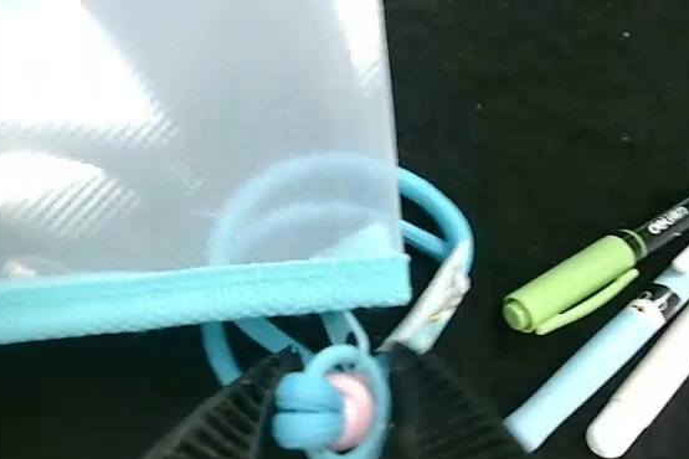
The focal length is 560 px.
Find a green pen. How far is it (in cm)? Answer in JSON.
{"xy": [561, 297], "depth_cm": 15.7}
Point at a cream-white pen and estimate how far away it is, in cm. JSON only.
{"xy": [666, 366], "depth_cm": 16.9}
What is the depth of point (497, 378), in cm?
16.2
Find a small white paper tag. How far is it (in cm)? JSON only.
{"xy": [417, 331], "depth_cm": 14.6}
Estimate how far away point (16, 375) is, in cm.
13.6
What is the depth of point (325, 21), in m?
0.146
